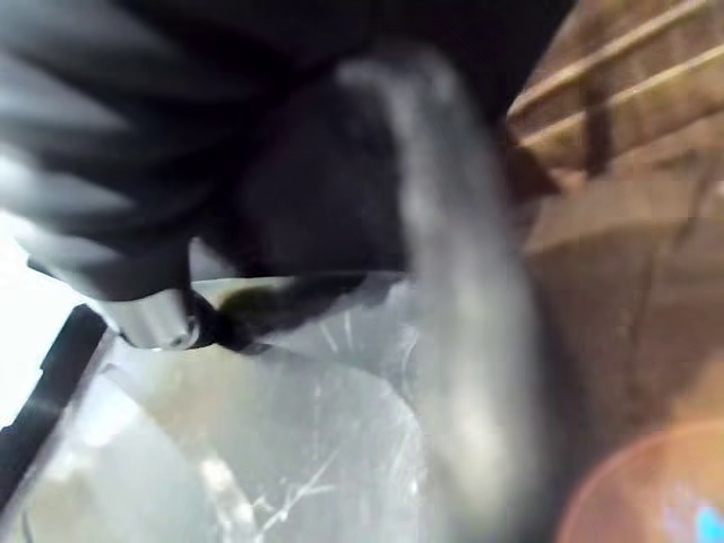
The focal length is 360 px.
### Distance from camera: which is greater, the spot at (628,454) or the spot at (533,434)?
The spot at (628,454).

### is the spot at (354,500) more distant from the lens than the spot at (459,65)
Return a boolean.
True

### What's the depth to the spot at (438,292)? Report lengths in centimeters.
6.8cm.

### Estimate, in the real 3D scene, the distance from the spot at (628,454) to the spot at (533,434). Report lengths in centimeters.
4.5cm.

